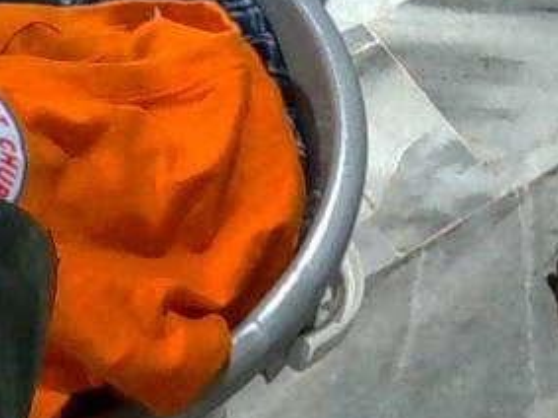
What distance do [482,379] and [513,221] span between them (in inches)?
8.88

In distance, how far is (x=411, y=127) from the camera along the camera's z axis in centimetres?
108.5

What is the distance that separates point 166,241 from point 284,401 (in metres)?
0.61

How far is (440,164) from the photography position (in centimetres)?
105.5

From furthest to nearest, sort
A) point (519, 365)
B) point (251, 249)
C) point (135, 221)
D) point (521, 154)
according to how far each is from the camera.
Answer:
1. point (521, 154)
2. point (519, 365)
3. point (251, 249)
4. point (135, 221)

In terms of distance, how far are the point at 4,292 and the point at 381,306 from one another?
86.5 cm

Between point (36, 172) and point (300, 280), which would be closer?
point (36, 172)

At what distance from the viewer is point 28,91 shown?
258 millimetres

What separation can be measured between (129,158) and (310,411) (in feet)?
2.06

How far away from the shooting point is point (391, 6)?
3.945ft

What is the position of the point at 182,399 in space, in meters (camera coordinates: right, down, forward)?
(-0.029, 0.056, 0.233)

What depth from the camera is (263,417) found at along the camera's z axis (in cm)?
83.4

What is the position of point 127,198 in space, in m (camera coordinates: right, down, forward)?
(-0.050, -0.003, 0.259)

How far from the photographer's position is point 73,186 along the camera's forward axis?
24.3cm

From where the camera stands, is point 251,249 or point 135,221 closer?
point 135,221

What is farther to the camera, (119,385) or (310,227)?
(310,227)

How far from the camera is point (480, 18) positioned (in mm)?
1212

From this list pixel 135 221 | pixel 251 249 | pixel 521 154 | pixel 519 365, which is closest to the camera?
pixel 135 221

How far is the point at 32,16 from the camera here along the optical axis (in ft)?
1.03

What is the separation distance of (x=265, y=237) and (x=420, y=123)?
827 mm

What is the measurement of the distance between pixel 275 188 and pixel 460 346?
65.8cm

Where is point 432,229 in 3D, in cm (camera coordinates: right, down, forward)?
(18.8, 2.7, 99.7)

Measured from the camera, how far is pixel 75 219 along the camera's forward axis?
0.785 feet
